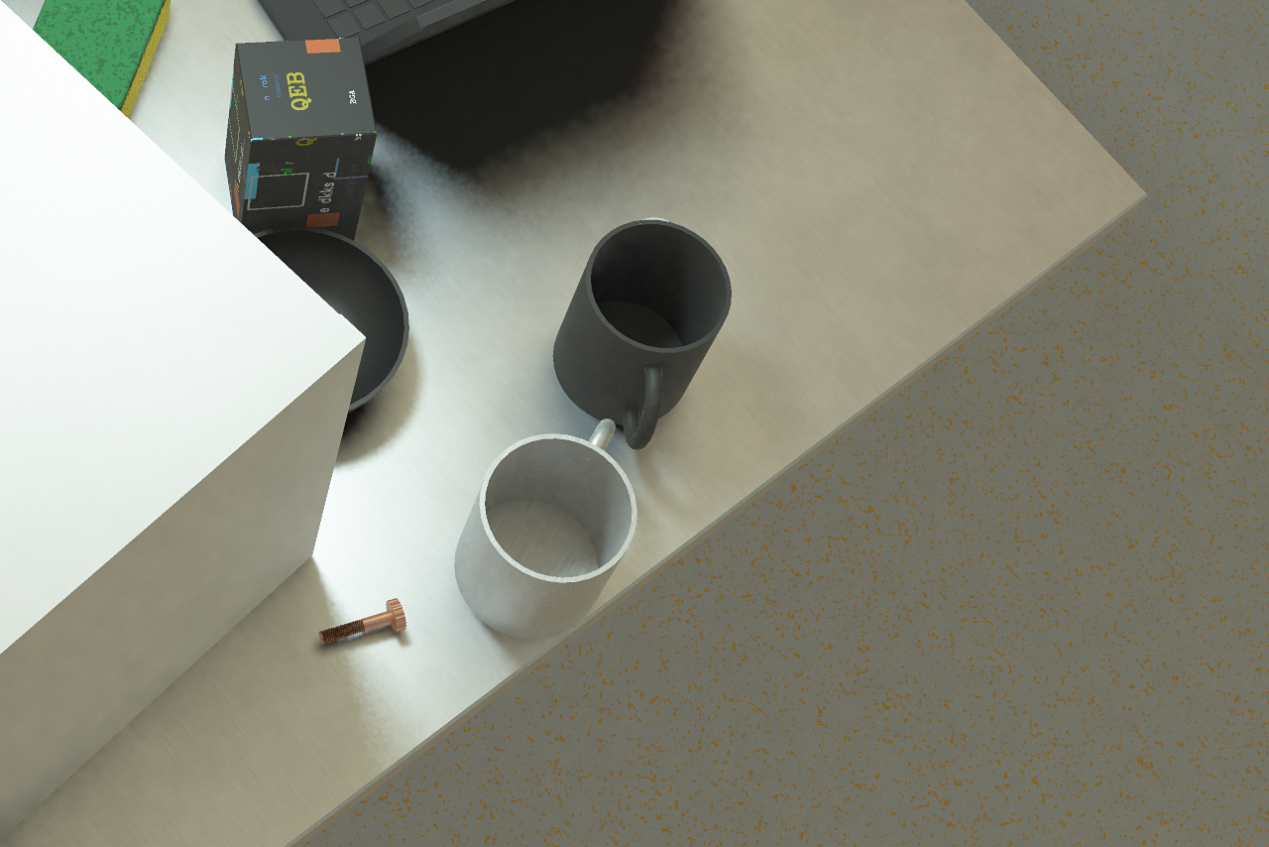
[INFO] nearer item, the spot at <1168, 360> vs the bolt @ <369, 623>: bolt @ <369, 623>
[INFO] estimated 3D distance, the box @ <299, 135> to the bolt @ <369, 623> (m): 0.28
[INFO] the spot at <597, 632> depth (from camera) (m): 2.29
[INFO] farther from viewpoint the box @ <299, 135> vs the spot at <985, 586>: spot at <985, 586>
[INFO] 3D distance between the mug @ <547, 532> and the spot at <586, 7> (m): 0.39
